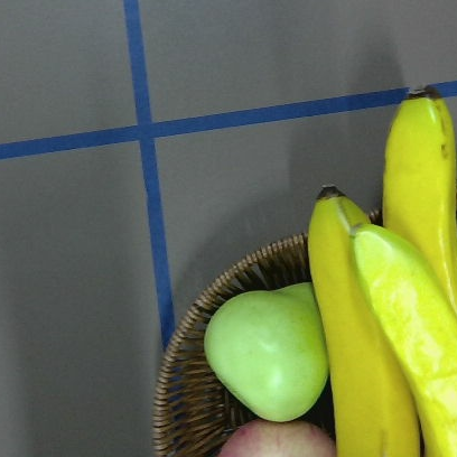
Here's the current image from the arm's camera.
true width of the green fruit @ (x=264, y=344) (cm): 6.2
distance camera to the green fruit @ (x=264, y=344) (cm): 26.8
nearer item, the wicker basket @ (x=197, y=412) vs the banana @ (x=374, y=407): banana
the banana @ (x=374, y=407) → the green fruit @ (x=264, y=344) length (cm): 6.0
